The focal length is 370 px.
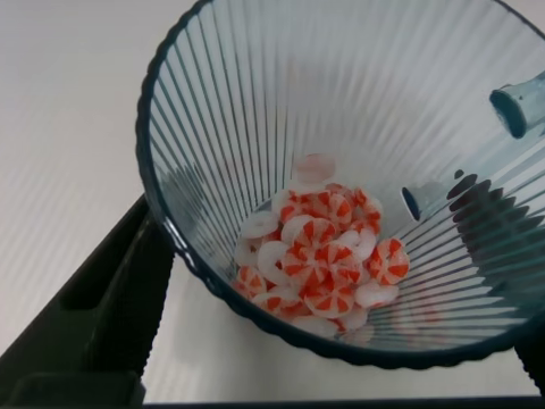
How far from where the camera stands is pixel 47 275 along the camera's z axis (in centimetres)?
16.1

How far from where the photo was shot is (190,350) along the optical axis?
0.493 ft

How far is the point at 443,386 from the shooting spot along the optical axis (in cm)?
14.6

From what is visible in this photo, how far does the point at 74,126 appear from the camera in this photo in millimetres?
190

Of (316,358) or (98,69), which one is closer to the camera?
(316,358)

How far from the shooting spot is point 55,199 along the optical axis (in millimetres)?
175

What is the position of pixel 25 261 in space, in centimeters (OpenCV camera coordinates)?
(-10.7, 2.5, 16.3)

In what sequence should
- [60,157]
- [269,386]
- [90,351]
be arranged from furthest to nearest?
1. [60,157]
2. [269,386]
3. [90,351]

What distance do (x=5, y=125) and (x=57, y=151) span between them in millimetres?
32

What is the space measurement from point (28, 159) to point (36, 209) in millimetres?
28

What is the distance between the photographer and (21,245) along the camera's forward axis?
166 mm

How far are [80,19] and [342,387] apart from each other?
0.795 feet

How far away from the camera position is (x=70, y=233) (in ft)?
0.55

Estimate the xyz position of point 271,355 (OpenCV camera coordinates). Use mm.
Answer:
(0, 61, 150)

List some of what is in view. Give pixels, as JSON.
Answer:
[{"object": "solid", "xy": [324, 260]}]

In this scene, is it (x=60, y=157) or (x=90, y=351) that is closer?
(x=90, y=351)

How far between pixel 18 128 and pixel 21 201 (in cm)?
4.1

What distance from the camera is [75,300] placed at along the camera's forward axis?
0.254 ft
